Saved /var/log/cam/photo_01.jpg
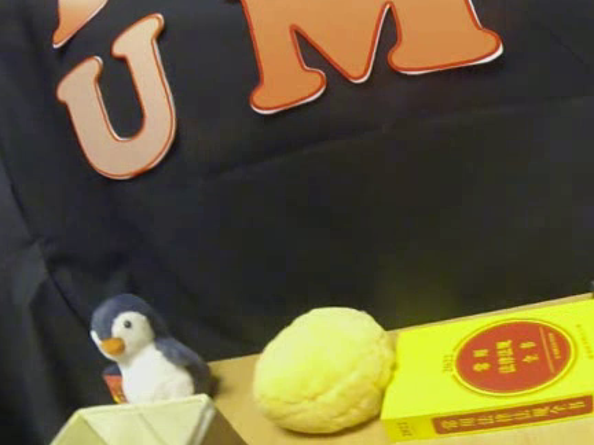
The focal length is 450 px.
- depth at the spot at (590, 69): 476 mm
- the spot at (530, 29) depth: 488 mm
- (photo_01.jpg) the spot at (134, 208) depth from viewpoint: 835 mm
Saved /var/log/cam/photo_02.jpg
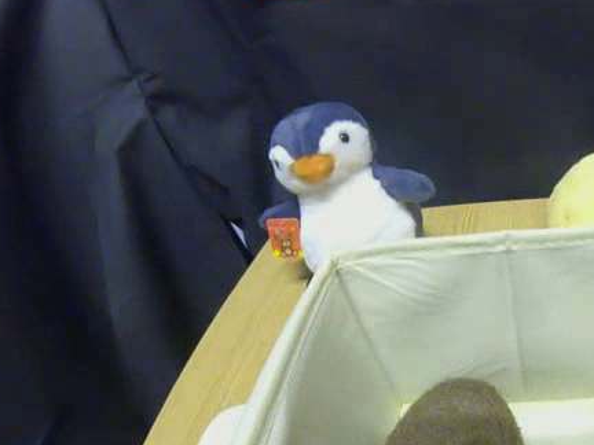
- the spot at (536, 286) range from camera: 206 mm
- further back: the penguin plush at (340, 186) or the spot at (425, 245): The penguin plush at (340, 186)
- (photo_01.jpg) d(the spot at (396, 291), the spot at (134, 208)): 523 mm
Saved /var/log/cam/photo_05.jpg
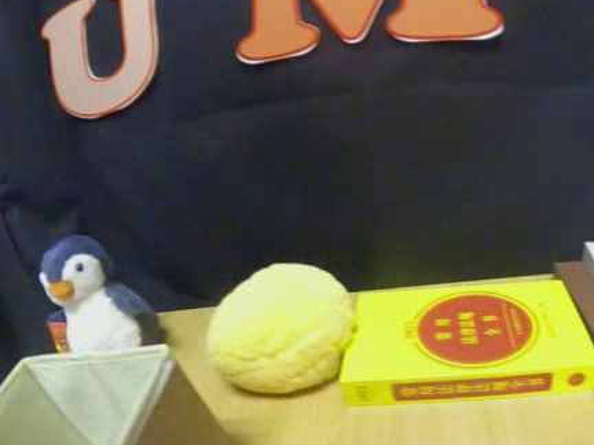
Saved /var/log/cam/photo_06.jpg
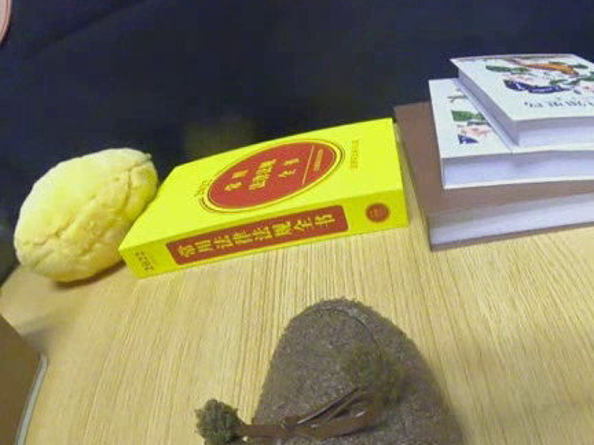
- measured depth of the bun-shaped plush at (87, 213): 402 mm
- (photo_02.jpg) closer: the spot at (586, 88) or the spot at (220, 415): The spot at (220, 415)
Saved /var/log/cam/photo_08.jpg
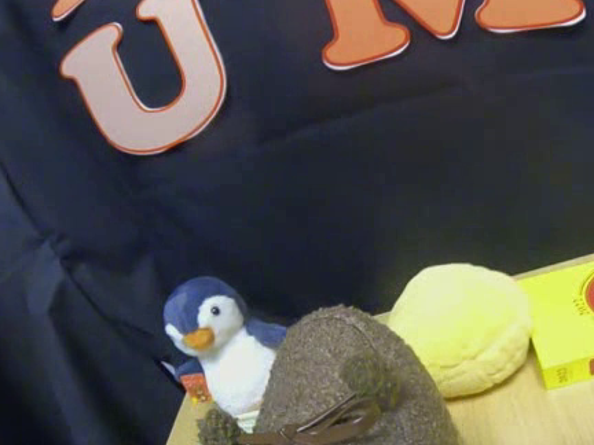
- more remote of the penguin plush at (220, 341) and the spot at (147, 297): The spot at (147, 297)
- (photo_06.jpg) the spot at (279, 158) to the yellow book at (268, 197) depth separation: 71 mm
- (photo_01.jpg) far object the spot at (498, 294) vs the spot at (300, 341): The spot at (498, 294)
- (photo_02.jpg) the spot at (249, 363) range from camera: 452 mm
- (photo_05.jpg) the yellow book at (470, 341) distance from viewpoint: 414 mm
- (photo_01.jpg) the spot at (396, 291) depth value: 676 mm
